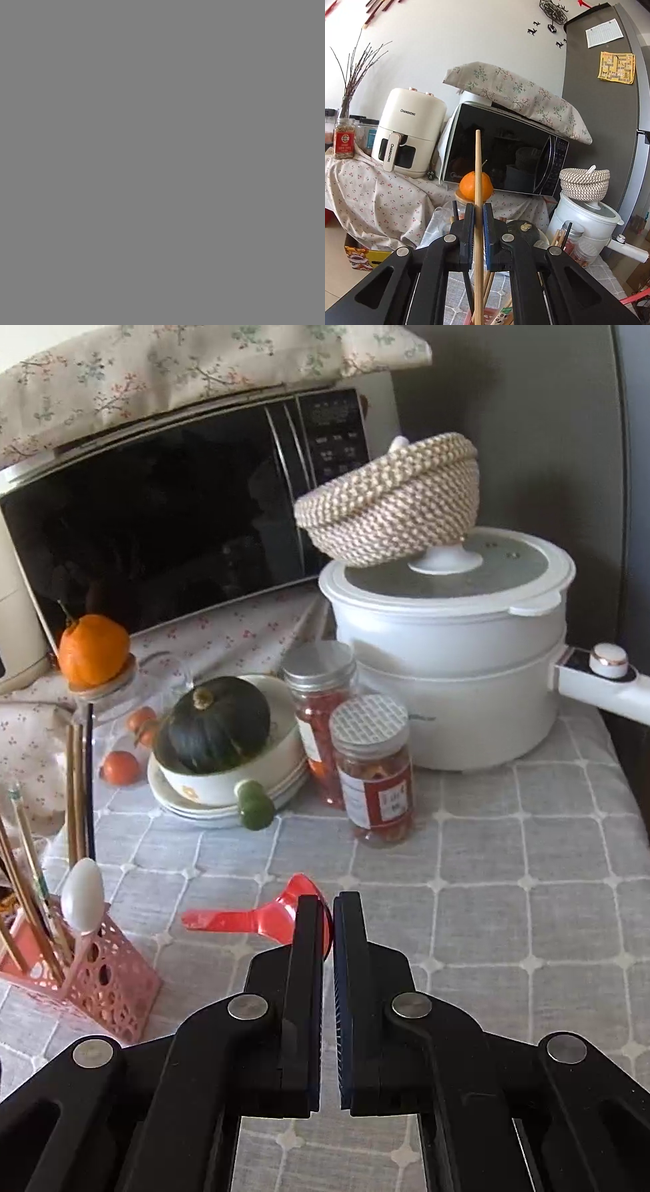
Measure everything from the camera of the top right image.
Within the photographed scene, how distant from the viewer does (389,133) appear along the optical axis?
419 millimetres

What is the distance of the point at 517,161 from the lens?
532 millimetres

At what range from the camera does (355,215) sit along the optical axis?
1.161 feet

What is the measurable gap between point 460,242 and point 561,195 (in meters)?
0.438

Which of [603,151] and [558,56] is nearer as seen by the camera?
[603,151]

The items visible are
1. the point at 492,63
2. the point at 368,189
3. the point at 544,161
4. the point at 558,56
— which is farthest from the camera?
the point at 558,56

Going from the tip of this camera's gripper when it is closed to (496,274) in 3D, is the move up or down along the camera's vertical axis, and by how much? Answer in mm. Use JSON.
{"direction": "down", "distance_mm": 212}

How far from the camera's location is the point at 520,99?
17.76 inches

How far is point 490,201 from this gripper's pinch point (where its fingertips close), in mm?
449

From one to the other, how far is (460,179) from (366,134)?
41.9 centimetres

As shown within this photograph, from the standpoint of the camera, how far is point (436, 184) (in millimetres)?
489

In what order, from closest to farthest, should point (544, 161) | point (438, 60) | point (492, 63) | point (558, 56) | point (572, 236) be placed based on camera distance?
point (572, 236) < point (544, 161) < point (438, 60) < point (492, 63) < point (558, 56)

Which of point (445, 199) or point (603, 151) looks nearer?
point (445, 199)

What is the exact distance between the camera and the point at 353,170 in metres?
0.364

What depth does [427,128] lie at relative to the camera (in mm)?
478

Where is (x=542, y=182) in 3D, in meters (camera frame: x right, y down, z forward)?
(0.218, 0.076, 0.572)

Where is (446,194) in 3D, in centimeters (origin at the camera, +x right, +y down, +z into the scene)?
(-13.6, 10.7, 49.0)

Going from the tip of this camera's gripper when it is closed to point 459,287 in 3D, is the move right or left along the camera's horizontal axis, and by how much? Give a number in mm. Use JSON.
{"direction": "left", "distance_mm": 44}

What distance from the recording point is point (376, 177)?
395mm

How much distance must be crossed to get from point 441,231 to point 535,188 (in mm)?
382

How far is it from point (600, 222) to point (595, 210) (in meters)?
0.072

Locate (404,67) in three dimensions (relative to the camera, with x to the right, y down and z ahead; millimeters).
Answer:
(-413, -489, 586)

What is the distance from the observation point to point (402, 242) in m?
0.434

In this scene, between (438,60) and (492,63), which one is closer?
(438,60)

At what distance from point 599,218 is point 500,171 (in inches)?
13.78

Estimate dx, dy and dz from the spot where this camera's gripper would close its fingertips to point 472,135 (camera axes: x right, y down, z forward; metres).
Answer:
(-0.037, -0.123, 0.326)

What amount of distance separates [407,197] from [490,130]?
1.091 feet
